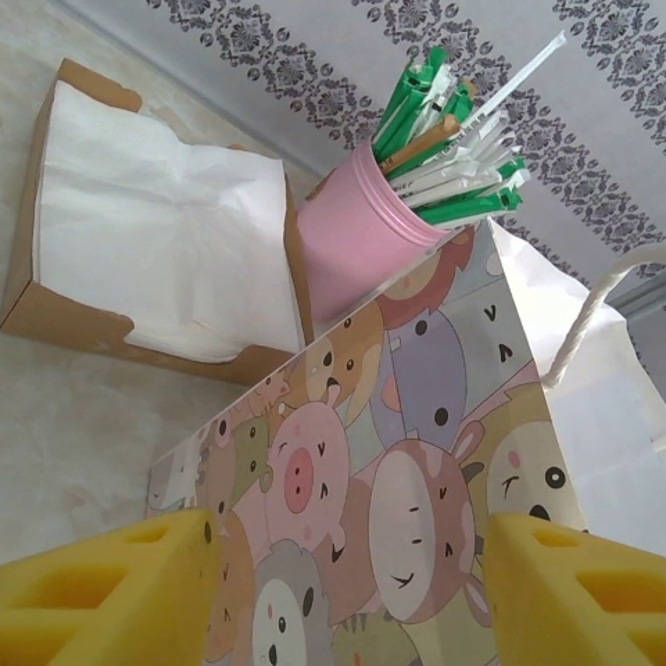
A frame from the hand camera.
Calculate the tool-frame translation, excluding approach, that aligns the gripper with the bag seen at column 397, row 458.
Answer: Right: 1.6cm, down: 4.6cm
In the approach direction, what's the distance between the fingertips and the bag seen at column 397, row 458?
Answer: 7.9cm
